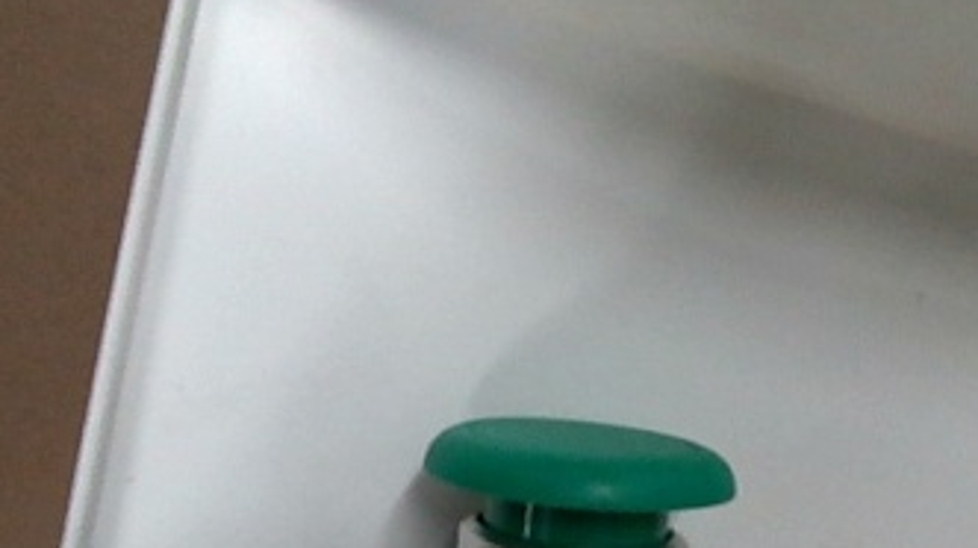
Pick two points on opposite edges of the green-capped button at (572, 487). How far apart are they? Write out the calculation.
Real span ≈ 3.3 cm
Endpoints: (461, 487), (734, 487)
Span in pixels = 734 − 461 = 273 px
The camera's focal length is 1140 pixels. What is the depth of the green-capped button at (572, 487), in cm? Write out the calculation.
Distance = focal length × real span / span in pixels = 1140 × 3.3 / 273 = 13.8 cm
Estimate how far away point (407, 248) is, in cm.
15.8
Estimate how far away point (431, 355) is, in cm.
16.1
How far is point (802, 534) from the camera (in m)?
0.178
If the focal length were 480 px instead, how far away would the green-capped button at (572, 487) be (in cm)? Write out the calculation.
Distance = focal length × real span / span in pixels = 480 × 3.3 / 273 = 5.8 cm
